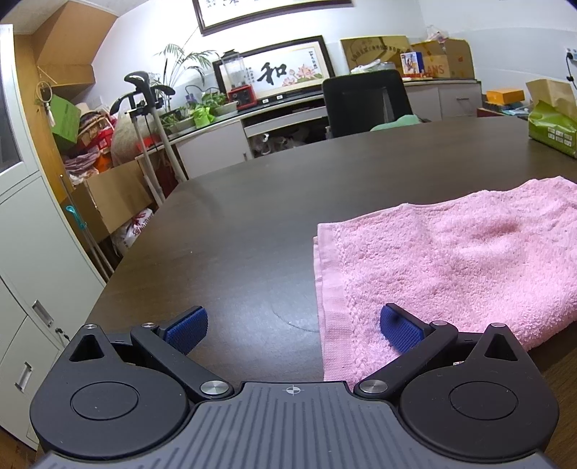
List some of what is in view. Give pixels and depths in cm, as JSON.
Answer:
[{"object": "black office chair", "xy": [364, 101], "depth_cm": 121.4}, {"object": "pink towel", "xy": [451, 267], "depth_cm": 15.8}]

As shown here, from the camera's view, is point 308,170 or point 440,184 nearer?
point 440,184

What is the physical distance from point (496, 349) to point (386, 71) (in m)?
1.47

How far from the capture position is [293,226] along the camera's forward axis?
283 mm

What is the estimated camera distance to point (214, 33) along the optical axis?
150.4cm

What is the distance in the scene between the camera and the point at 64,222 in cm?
80.5

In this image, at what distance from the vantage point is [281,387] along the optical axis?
0.06 m

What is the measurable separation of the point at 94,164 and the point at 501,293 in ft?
7.19

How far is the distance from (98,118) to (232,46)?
1.16 metres

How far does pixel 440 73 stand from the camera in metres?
1.43

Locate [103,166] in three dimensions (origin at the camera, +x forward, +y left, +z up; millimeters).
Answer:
(1549, 1404, 572)

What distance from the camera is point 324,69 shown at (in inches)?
67.76

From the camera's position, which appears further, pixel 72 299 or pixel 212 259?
pixel 72 299

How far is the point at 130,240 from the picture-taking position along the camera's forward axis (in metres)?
1.34

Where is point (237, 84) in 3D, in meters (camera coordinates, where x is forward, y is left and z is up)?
(1.596, 0.401, 1.103)

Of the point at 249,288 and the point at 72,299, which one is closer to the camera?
the point at 249,288

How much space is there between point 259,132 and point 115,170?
885mm

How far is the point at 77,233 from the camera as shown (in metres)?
0.96
